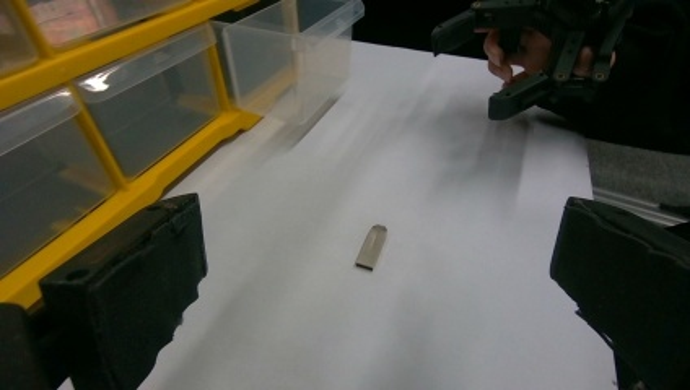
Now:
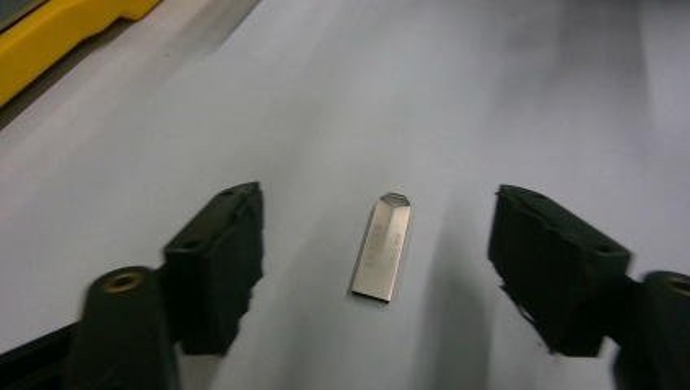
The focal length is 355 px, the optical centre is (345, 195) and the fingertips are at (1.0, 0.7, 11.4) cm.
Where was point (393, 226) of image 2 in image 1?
[377, 238]
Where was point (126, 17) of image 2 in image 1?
[242, 129]
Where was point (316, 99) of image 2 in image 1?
[344, 179]
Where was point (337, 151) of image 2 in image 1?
[353, 205]
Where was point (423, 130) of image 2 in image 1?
[398, 198]
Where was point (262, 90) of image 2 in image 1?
[315, 172]
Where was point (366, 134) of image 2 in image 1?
[369, 197]
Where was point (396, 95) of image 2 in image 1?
[386, 179]
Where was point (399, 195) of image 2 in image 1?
[382, 226]
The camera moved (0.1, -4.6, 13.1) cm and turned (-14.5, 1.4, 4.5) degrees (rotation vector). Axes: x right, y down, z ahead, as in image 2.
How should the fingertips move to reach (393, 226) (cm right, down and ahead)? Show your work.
Match in image 1: (377, 238)
Lens distortion: small
Corrected for the turn = (377, 238) rotated by (14.5, -1.4, -4.5) degrees = (368, 145)
Parallax in y = 145 − 226 = -81 px
Pixels from centre = 145 − 195 = -50 px
Depth = (focal length × move down − pixels from centre × move ahead) ÷ parallax = (355 × (-4.6) − (-50) × 13.1) ÷ (-81) = (-1633 − (-655)) ÷ (-81) = -978 ÷ (-81) = 12.1 cm
Right of the camera = (x − centre x) × depth ÷ focal length = (393 − 345) × 12.1 ÷ 355 = 1.6 cm
Down from the camera = (y − centre y) × depth ÷ focal length = (226 − 195) × 12.1 ÷ 355 = 1.1 cm
Offset = (right, down, depth) − fingertips = (1.6, 1.1, 12.1) − (1.0, 0.7, 11.4) = (0.6, 0.4, 0.7) cm
Between the fingers? maybe
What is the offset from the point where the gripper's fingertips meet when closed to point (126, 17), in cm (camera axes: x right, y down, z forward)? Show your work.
Match in image 1: (242, 129)
Lens distortion: small
Corrected for the turn = (242, 129) rotated by (14.5, -1.4, -4.5) degrees = (215, 38)
Parallax in x = 215 − 126 = 89 px
Pixels from centre = 215 − 345 = -130 px
Depth = (focal length × move right − pixels from centre × move ahead) ÷ parallax = (355 × 0.1 − (-130) × 13.1) ÷ 89 = (35.5 − (-1703)) ÷ 89 = 1738.5 ÷ 89 = 19.5 cm
Right of the camera ≈ -12.2 cm
Down from the camera ≈ -9.9 cm
Offset = (right, down, depth) − fingertips = (-12.2, -9.9, 19.5) − (1.0, 0.7, 11.4) = (-13.2, -10.6, 8.1) cm
Between the fingers? no
